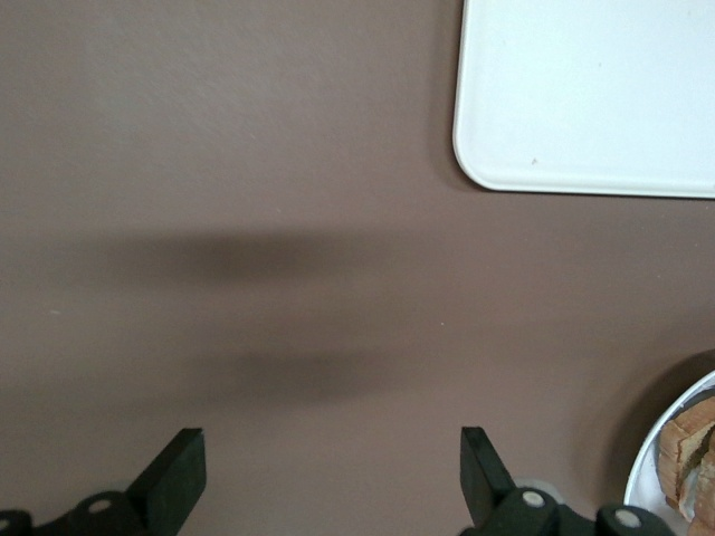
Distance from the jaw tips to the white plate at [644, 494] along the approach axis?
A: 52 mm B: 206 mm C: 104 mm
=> B: 206 mm
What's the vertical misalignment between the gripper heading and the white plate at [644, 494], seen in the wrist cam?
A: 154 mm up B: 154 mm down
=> B: 154 mm down
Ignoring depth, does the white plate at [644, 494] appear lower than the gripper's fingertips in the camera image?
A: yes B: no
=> A: yes
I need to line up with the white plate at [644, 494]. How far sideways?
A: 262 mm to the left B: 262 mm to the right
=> B: 262 mm to the right
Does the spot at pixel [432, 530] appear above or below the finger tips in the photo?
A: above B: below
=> B: below
